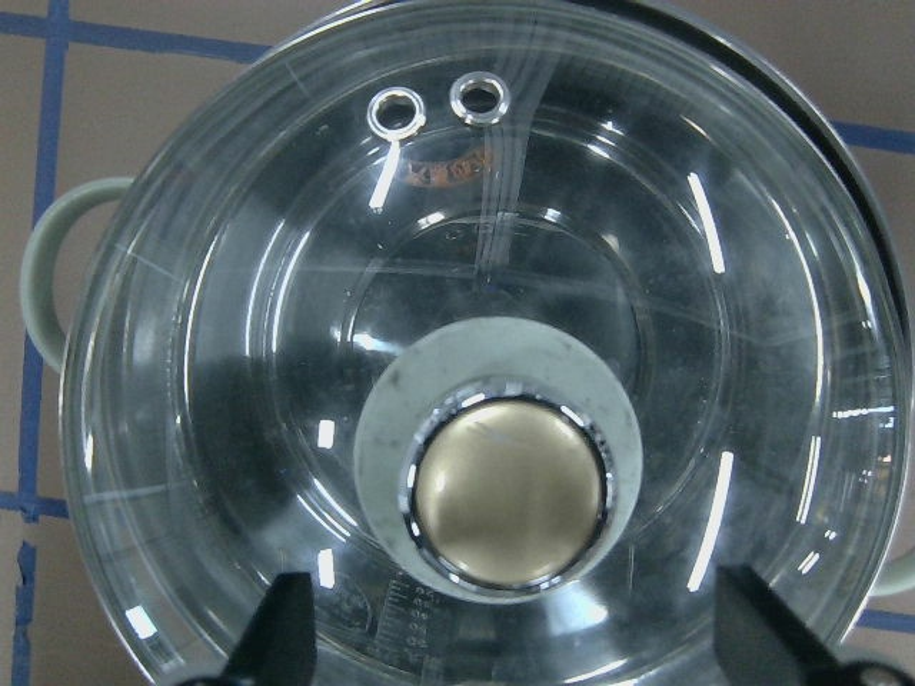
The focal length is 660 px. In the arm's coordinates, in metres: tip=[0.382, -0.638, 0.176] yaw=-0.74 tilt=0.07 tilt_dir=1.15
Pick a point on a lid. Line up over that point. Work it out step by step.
Lid: pixel (491, 322)
Where the gripper would land: (492, 440)
Offset right in the picture: about -0.004 m
Offset up in the picture: about 0.063 m
Picture right, in the arm's axes = (cos(yaw), sin(yaw)) = (cos(-0.74), sin(-0.74)) = (0.738, -0.674)
Picture up, in the arm's axes = (-sin(yaw), cos(yaw)) = (0.674, 0.738)
Move = offset right * picture right + offset up * picture up = -0.004 * (0.738, -0.674) + 0.063 * (0.674, 0.738) = (0.040, 0.049) m
Goal = tip + move = (0.382, -0.638) + (0.040, 0.049) = (0.422, -0.589) m
Distance to move = sqrt(0.040^2 + 0.049^2) = 0.063 m
Lined up before the move (within 0.02 m)? 0.063 >= 0.02, so no
